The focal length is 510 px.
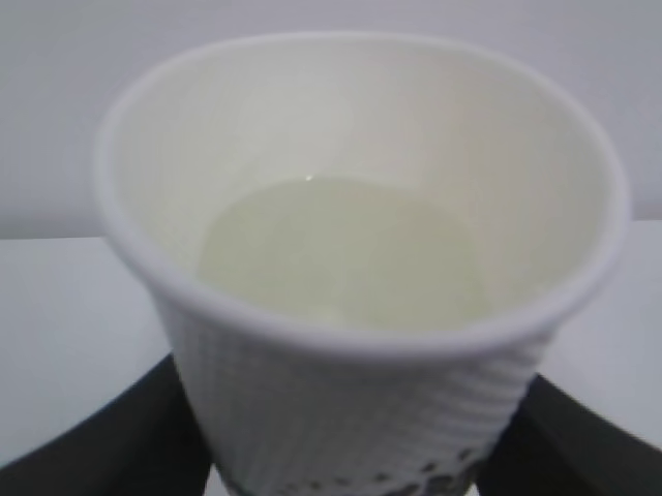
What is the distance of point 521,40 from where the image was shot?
0.895 ft

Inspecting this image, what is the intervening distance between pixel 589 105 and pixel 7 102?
0.315m

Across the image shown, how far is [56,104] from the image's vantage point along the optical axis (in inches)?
9.96

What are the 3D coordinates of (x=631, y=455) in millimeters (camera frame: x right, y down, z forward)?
(39, 29, 67)

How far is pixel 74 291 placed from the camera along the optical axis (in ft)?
0.825

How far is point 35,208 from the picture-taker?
0.942ft

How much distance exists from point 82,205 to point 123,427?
0.815 ft

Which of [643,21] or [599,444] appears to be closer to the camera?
[599,444]

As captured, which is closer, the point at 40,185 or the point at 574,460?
the point at 574,460

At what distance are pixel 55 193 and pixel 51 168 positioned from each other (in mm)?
16

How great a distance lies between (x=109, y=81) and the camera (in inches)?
9.84

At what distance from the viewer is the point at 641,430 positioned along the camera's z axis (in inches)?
8.35

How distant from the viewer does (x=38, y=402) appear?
0.202 metres

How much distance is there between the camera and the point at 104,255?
277mm

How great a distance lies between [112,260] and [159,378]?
0.206 m

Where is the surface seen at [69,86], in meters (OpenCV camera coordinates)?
(-0.126, -0.070, 0.249)
